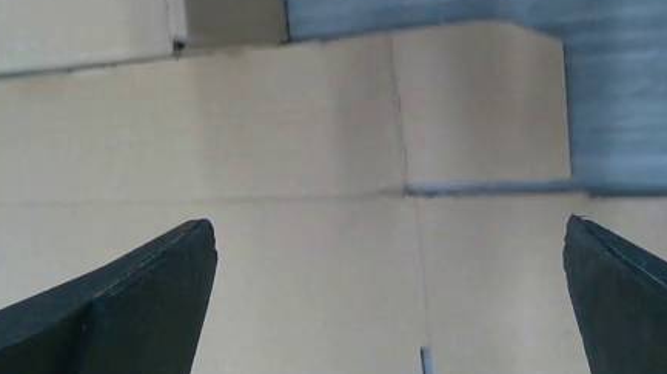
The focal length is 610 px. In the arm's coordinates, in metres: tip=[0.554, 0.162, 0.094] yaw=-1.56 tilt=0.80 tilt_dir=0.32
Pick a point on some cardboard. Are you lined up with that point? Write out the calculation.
Cardboard: at (481, 86)
Going straight down, the gripper lands at: (449, 182)
Offset right in the image ≈ 0.011 m
Offset up in the image ≈ 0.035 m
Image right, in the arm's axes = (cos(yaw), sin(yaw)) = (cos(-1.56), sin(-1.56)) = (0.011, -1.000)
Image up, in the arm's axes = (-sin(yaw), cos(yaw)) = (1.000, 0.011)
Move = offset right · image right + offset up · image up = 0.011 · (0.011, -1.000) + 0.035 · (1.000, 0.011) = (0.035, -0.011) m
Target = tip + move = (0.554, 0.162) + (0.035, -0.011) = (0.589, 0.151) m
Distance to move = √(0.035² + (-0.011)²) = 0.037 m
Lined up (within 0.02 m)? 0.037 ≥ 0.02, so no
